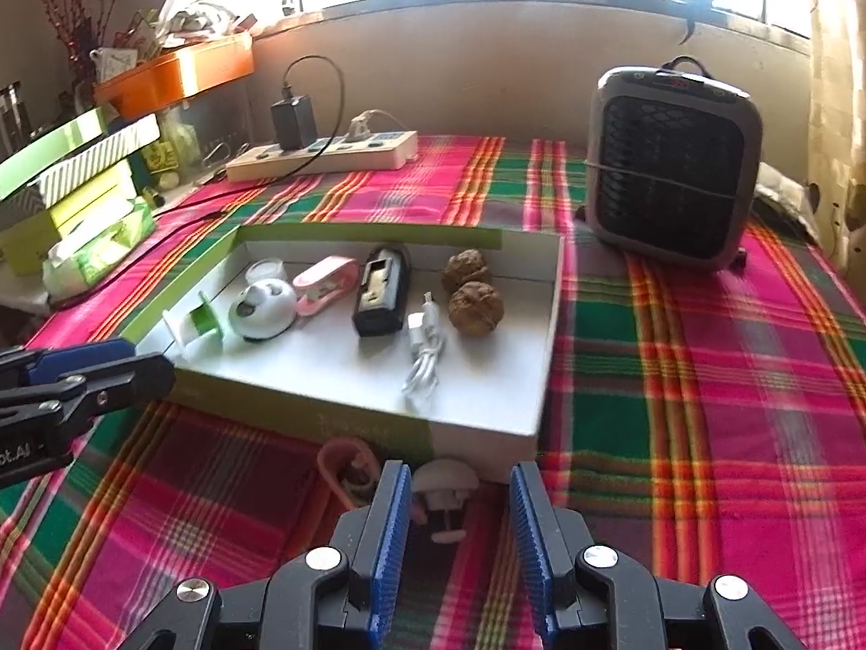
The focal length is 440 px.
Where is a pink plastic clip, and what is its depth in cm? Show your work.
Position in the image: (330, 279)
Opposite edges: (298, 298), (357, 264)
Apparent size = √((357 − 298)² + (298 − 264)²) = 68 px
Physical size ≈ 4.3 cm
Depth = focal length × physical size / apparent size = 440 × 4.3 / 68 = 27.8 cm
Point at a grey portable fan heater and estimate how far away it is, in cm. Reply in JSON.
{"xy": [675, 140], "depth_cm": 22.0}
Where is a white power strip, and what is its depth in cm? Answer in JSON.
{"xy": [381, 150], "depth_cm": 43.6}
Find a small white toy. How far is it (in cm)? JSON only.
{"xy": [445, 485], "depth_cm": 15.4}
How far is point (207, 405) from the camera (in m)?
0.197
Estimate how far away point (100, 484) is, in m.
0.176
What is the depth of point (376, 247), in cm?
28.0
